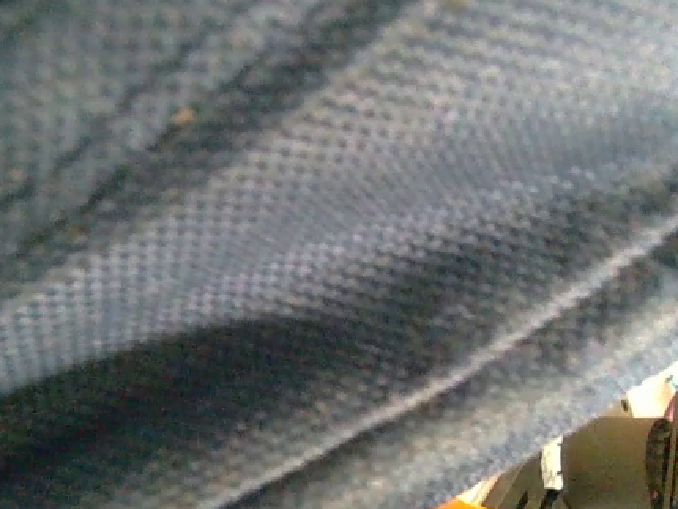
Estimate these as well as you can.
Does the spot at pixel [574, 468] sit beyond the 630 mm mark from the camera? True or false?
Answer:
False.
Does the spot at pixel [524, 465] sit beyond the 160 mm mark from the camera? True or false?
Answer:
True.
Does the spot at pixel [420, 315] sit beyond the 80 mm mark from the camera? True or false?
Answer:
False.
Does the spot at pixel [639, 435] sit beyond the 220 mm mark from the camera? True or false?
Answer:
True.
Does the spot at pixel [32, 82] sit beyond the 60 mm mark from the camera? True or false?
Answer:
False.
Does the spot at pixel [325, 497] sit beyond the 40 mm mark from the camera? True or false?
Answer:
True.
